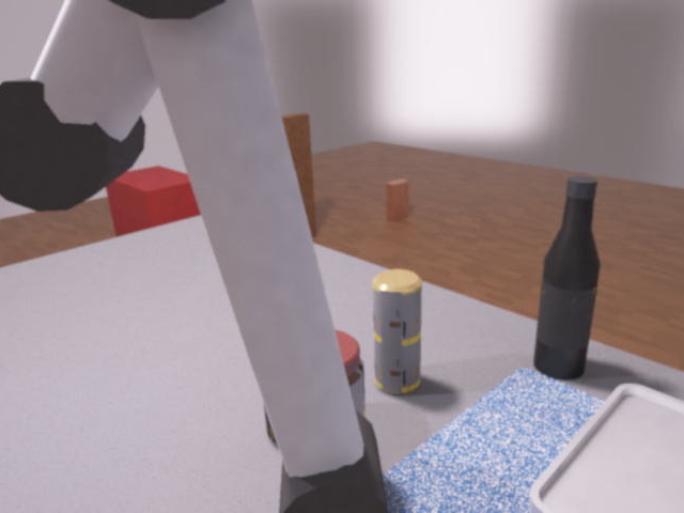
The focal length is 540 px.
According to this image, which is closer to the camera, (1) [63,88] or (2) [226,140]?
(2) [226,140]

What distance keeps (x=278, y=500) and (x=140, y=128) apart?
12.99 inches

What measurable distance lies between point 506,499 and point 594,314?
216.5 cm

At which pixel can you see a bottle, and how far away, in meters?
(569,288), 0.572 meters

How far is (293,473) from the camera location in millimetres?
325

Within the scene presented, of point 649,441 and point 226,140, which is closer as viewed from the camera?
point 226,140

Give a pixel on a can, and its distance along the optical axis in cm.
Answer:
(397, 330), 57.4 cm

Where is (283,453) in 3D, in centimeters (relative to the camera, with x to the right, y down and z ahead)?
(-3.4, 11.6, 32.2)

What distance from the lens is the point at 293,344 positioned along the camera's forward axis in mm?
284

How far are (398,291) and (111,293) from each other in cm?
54.2

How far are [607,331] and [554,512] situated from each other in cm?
205.1

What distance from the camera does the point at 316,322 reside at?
28.8cm

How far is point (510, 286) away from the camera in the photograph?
268.5cm

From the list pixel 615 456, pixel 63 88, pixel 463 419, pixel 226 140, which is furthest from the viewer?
pixel 463 419

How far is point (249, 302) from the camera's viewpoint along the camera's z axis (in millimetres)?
276

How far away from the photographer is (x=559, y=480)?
0.474 metres

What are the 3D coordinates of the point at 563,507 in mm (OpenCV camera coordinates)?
(187, 212, 447)

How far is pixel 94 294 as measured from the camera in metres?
0.895

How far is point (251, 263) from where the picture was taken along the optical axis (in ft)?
0.870
